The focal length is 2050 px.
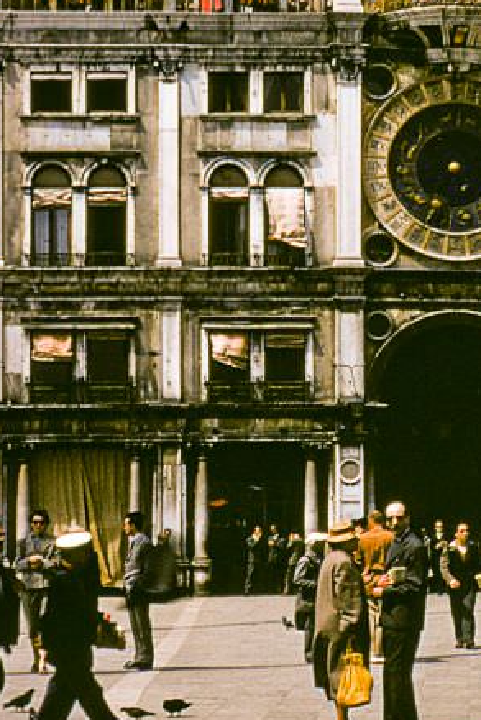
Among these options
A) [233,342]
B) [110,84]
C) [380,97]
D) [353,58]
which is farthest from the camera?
[110,84]

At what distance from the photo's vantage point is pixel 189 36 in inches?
1165

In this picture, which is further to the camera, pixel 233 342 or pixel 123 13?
pixel 123 13

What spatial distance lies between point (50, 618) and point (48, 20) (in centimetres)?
1709

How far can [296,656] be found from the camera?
20.8 metres

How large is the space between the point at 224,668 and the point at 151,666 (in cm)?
77

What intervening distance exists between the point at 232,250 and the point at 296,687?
14.9 feet

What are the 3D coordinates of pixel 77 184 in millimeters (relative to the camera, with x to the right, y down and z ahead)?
(-2138, -2300, 27014)

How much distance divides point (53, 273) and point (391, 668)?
1385 centimetres

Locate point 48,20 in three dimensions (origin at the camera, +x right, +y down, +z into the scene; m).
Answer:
(-2.70, -4.77, 28.89)

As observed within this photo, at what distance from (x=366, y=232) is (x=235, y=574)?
15.5 ft

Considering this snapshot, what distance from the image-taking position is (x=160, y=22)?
30887mm

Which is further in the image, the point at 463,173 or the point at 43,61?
the point at 43,61

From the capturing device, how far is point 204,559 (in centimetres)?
2190

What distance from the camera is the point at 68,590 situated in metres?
13.2

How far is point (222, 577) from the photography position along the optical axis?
2341cm

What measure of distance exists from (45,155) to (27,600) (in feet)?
44.0

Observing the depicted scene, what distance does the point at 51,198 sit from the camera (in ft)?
83.3

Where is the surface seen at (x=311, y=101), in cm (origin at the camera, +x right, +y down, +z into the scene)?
(96, -353, 2799)

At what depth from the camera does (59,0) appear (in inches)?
1249

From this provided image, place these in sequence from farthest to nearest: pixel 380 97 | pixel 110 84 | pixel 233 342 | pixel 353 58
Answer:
pixel 110 84 > pixel 353 58 > pixel 233 342 > pixel 380 97

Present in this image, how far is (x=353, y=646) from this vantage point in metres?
14.3
